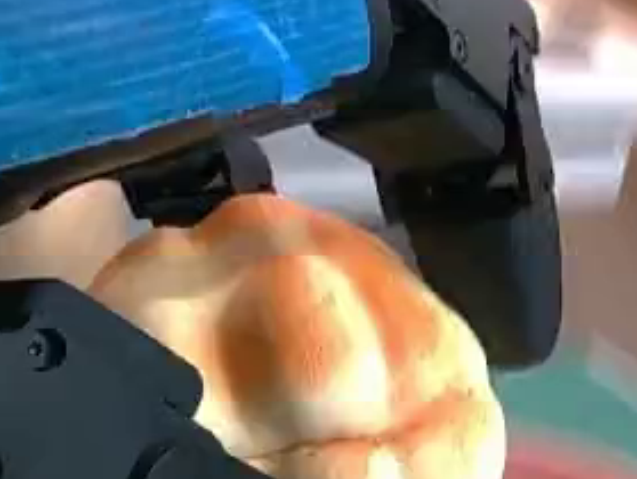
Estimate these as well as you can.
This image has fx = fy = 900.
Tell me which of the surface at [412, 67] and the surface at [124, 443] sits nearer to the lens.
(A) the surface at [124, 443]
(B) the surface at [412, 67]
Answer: A
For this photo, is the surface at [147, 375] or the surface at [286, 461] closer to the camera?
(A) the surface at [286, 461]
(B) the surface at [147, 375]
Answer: B
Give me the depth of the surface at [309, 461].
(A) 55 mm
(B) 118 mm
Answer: B
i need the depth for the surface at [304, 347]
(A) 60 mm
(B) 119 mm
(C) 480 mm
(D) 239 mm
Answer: B
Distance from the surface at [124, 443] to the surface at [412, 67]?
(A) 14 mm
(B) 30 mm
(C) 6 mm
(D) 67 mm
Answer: D
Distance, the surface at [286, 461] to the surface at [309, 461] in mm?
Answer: 3 mm
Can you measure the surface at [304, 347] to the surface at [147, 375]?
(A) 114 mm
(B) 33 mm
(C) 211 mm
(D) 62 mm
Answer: B
